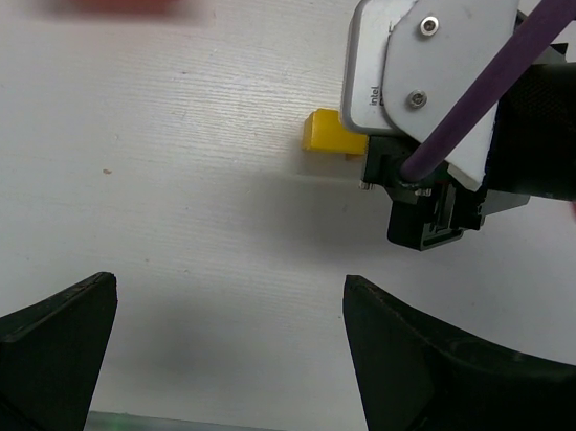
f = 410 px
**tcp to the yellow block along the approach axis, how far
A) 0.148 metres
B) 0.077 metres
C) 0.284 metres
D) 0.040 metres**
A

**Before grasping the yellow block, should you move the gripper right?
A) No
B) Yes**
B

